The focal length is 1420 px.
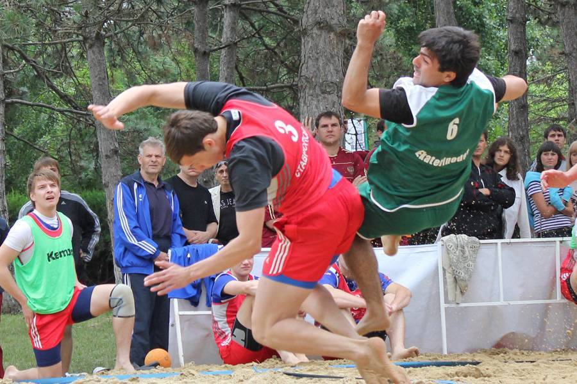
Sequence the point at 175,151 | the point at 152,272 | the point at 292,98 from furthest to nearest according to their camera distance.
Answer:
the point at 292,98 → the point at 152,272 → the point at 175,151

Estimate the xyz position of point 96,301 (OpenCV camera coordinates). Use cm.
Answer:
(-153, 87, 1130)

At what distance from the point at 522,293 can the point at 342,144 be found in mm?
4586

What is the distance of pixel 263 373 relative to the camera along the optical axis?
1016 cm

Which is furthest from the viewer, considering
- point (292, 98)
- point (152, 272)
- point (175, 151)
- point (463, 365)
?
point (292, 98)

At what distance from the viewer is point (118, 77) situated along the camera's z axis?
3656 centimetres

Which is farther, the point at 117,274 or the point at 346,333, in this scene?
the point at 117,274

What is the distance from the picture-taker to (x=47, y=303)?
11.1 m

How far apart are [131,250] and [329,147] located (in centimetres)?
250

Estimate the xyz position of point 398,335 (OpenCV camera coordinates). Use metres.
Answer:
(0.94, 1.23, 12.09)

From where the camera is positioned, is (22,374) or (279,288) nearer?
(279,288)

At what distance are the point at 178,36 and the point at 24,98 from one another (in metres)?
6.86

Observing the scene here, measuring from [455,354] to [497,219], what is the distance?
1.74 metres

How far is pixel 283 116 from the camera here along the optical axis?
750cm

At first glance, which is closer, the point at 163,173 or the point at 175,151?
the point at 175,151

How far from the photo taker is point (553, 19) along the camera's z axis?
27453 mm

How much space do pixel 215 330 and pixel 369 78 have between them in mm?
13957

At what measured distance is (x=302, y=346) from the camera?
24.8 feet

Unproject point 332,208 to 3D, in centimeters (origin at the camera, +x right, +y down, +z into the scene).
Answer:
(23, 9, 753)

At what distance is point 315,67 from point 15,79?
1370 centimetres

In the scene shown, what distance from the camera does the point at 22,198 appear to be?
105 ft

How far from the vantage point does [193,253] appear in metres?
12.7

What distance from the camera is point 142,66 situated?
1008 inches
